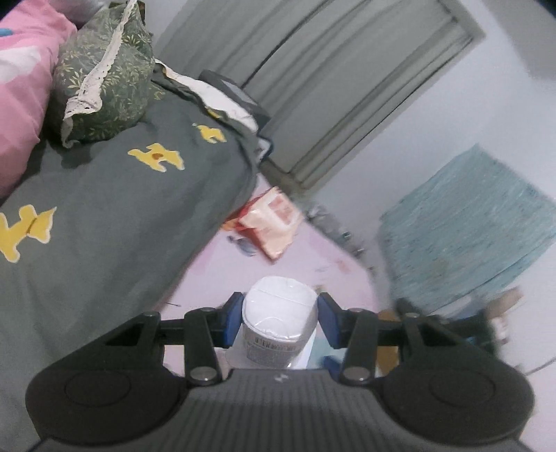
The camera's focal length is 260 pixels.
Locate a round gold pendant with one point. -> Round gold pendant not found
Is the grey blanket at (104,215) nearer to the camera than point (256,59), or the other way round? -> The grey blanket at (104,215)
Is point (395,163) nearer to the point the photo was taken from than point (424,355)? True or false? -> False
